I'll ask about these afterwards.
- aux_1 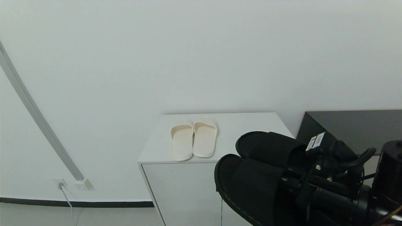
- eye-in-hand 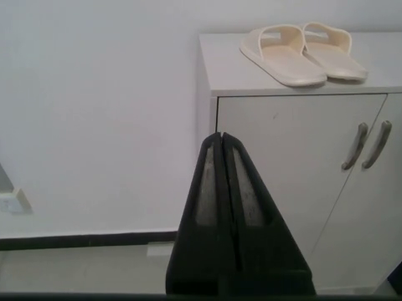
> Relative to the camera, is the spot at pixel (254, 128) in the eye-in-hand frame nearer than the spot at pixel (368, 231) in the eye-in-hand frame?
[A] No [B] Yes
[B] Yes
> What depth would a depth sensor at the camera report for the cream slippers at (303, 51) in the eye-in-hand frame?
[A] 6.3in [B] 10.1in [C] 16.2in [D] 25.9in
[C] 16.2in
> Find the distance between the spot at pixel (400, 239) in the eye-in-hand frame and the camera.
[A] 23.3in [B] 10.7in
[A] 23.3in
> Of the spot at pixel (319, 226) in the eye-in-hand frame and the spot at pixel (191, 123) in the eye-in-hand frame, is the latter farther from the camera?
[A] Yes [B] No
[A] Yes
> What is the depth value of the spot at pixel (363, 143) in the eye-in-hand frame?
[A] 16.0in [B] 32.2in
[A] 16.0in
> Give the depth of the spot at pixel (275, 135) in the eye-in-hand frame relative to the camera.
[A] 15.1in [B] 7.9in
[A] 15.1in
